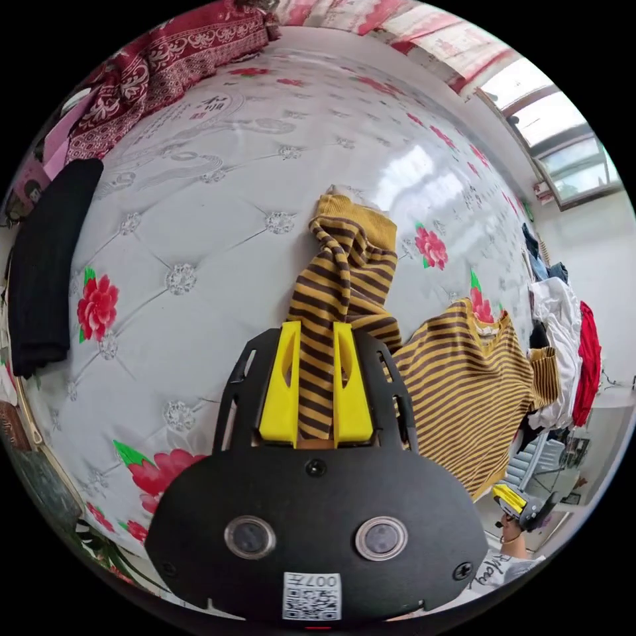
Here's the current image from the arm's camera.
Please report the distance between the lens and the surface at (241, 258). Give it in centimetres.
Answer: 15.8 centimetres
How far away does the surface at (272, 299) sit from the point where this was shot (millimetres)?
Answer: 163 millimetres
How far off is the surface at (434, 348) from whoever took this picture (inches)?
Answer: 8.2 inches
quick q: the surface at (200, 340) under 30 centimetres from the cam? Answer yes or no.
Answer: yes
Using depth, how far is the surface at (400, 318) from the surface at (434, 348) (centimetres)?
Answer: 6.3 centimetres
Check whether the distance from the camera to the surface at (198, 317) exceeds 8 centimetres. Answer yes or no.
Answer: yes
